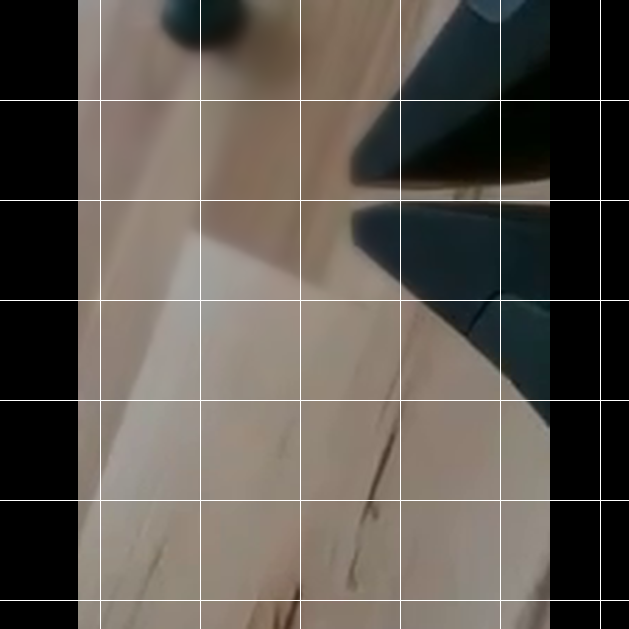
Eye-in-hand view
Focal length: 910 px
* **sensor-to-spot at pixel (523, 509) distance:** 16.1 cm.
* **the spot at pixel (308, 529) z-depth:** 17.8 cm.
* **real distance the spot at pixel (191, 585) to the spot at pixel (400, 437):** 5.7 cm.
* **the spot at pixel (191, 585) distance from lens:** 19.0 cm.
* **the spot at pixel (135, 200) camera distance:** 19.5 cm.
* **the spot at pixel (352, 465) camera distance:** 17.4 cm.
